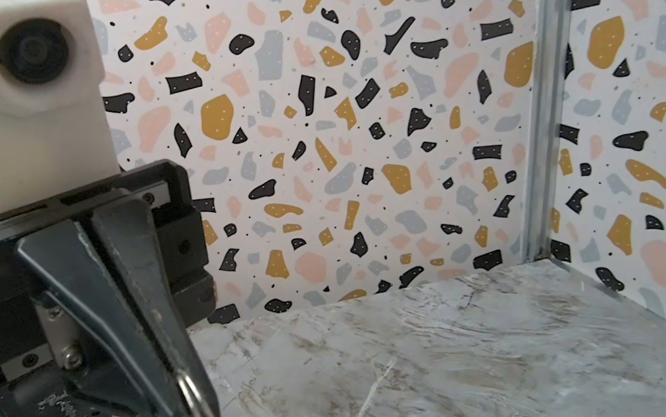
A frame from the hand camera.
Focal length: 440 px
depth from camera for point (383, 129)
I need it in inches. 30.1 inches
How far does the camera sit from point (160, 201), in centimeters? 17.7 centimeters
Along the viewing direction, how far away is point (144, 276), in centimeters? 12.8 centimeters
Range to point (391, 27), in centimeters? 72.4 centimeters
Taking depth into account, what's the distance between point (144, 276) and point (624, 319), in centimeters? 71.0 centimeters
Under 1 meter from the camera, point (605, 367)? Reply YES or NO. YES
